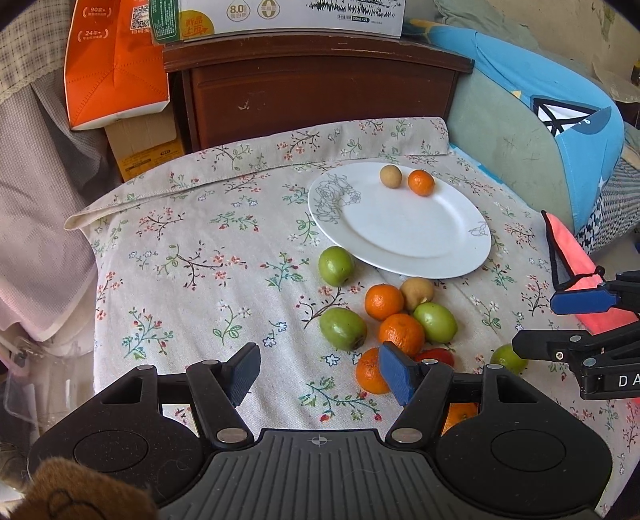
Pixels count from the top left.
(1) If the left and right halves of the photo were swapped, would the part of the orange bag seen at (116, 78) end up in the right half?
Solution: yes
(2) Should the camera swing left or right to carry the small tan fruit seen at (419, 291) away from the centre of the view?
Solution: left
